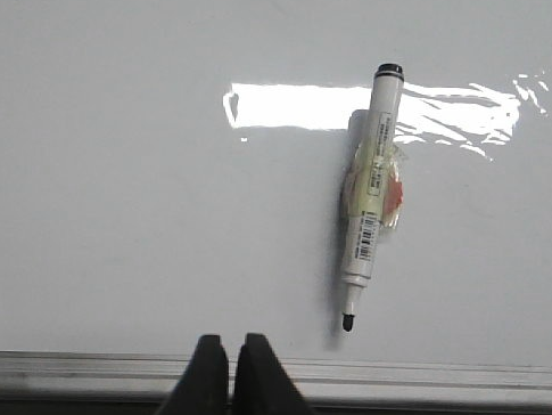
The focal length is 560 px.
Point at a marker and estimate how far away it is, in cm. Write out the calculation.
Location: (364, 203)
Endpoints: (344, 328), (386, 64)
Size in pixels = √((386 - 344)² + (328 - 64)²) = 267 px
Physical size ≈ 13.8 cm
Depth = focal length × physical size / size in pixels = 560 × 13.8 / 267 = 28.9 cm
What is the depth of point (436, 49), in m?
0.33
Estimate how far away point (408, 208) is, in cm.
30.3
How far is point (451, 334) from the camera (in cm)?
28.7
